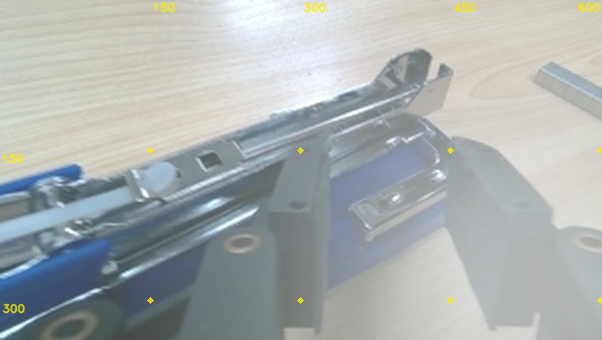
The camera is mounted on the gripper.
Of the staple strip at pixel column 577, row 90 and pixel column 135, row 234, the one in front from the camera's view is pixel column 135, row 234.
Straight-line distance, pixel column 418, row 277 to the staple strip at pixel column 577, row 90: 12.8cm.
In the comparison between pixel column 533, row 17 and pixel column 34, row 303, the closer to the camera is pixel column 34, row 303.
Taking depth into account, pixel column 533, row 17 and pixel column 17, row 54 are 27.2cm apart.
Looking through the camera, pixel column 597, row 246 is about 6.3cm away.
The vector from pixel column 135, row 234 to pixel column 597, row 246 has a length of 8.6cm.
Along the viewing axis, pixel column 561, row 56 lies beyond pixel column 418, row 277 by 9.6cm.
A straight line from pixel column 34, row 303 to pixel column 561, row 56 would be 24.4cm long.
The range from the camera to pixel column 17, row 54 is 18.6cm.
